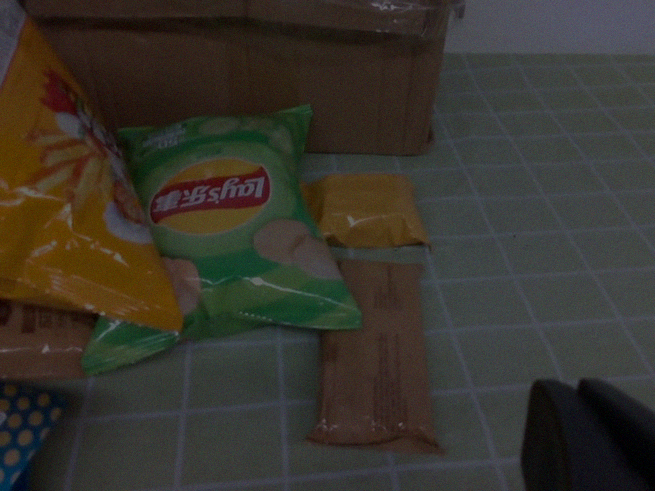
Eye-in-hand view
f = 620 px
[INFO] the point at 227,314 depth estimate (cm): 31.8
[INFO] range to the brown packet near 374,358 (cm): 31.1
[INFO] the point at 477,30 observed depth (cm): 61.0
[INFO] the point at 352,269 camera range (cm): 36.1
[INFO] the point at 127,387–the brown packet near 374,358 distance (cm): 12.6
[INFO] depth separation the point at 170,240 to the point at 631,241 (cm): 8.5
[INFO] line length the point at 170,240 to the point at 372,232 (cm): 12.7
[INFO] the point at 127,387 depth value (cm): 31.6
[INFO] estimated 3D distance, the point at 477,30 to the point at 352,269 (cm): 36.3
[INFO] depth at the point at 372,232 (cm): 38.7
